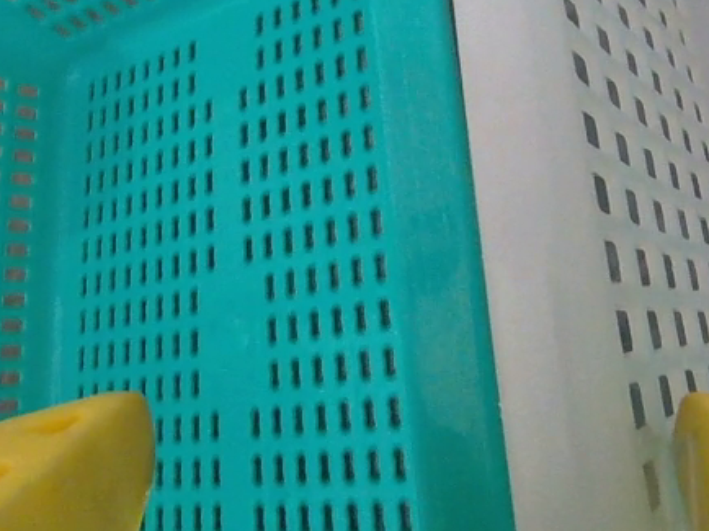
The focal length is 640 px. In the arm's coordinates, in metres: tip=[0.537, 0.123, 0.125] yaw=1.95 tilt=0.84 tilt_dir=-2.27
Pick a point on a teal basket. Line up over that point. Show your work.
Teal basket: pixel (208, 203)
Going straight down, the gripper lands at: (412, 422)
Error right in the image ≈ -0.139 m
Error up in the image ≈ 0.067 m
Image right, in the arm's axes = (cos(yaw), sin(yaw)) = (cos(1.95), sin(1.95)) = (-0.370, 0.929)
Image up, in the arm's axes = (-sin(yaw), cos(yaw)) = (-0.929, -0.370)
Move = error right × image right + error up × image up = -0.139 × (-0.370, 0.929) + 0.067 × (-0.929, -0.370) = (-0.011, -0.154) m
Target = tip + move = (0.537, 0.123) + (-0.011, -0.154) = (0.526, -0.031) m
Distance to move = √((-0.011)² + (-0.154)²) = 0.154 m
Lined up before the move (within 0.02 m)? 0.154 ≥ 0.02, so no
